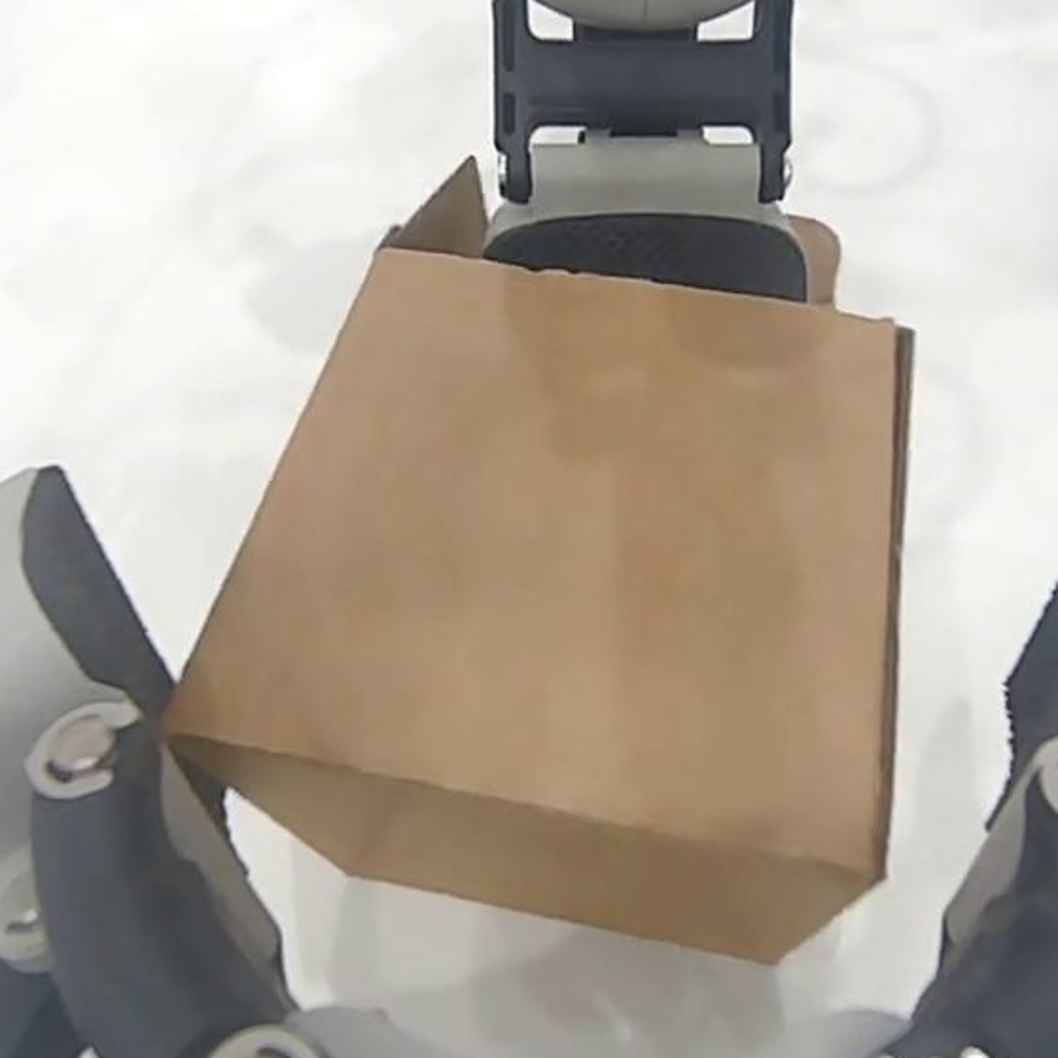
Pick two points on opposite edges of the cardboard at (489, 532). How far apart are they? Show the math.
Physical size ≈ 7.7 cm
Edge pixels: (269, 485), (894, 619)
Size in the image = √((894 − 269)² + (619 − 485)²) = 639 px
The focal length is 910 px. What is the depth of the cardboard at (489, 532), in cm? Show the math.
Depth = focal length × physical size ÷ size in the image = 910 × 7.7 ÷ 639 = 11.0 cm
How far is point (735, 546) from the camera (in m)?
0.107
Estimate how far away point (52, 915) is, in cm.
6.9
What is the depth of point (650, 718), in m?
0.100
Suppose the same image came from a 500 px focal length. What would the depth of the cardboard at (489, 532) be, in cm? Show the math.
Depth = focal length × physical size ÷ size in the image = 500 × 7.7 ÷ 639 = 6.0 cm
